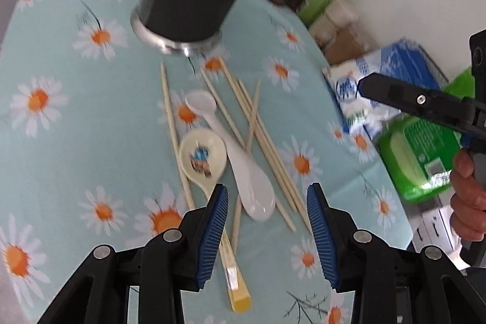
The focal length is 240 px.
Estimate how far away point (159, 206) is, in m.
0.166
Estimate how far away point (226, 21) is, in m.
0.317
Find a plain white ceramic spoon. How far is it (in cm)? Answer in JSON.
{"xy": [255, 189], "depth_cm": 20.1}
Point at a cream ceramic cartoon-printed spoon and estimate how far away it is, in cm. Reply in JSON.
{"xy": [203, 160], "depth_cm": 20.2}
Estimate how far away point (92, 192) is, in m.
0.141
